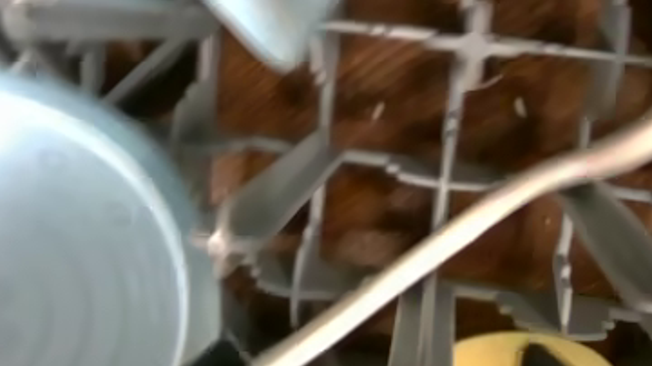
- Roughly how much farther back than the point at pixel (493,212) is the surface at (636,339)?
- 24 millimeters.
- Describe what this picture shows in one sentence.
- A blurry close-up shows a grey rack with a grid base and upright prongs over a brown surface, with a pale bluish rounded item on the left, a long pale bar running diagonally across, and part of something yellow at the bottom.
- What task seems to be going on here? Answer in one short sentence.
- It looks like items are being put into or taken out of a dish rack.
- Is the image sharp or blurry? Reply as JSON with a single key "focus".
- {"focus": "blurry"}
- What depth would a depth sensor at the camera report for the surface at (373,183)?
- 184 millimeters.
